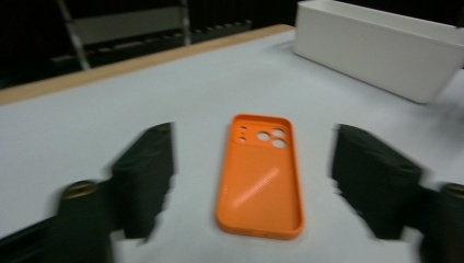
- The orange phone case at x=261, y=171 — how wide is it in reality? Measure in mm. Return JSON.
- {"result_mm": 77}
